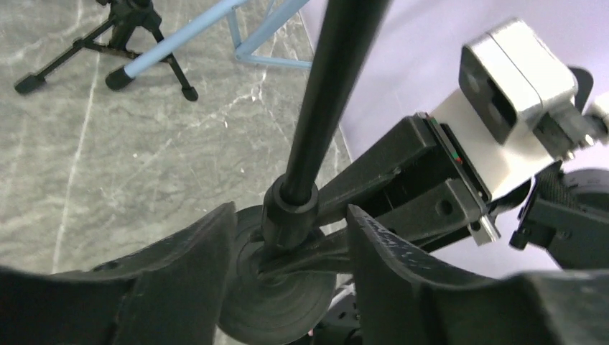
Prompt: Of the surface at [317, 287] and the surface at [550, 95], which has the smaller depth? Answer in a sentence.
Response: The surface at [317, 287] and the surface at [550, 95] differ in depth, and the closer of them is the surface at [550, 95].

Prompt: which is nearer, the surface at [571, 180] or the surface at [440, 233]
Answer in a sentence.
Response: Of the surface at [571, 180] and the surface at [440, 233], nearest the camera position is the surface at [440, 233].

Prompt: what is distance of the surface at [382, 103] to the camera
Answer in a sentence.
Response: The surface at [382, 103] appears at a camera distance of 61.0 cm.

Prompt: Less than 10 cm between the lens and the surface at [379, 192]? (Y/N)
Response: N

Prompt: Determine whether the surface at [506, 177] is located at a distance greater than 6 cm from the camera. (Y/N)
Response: Y

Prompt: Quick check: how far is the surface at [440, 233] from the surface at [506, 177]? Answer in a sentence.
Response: The distance separating the surface at [440, 233] and the surface at [506, 177] is roughly 4.2 cm.

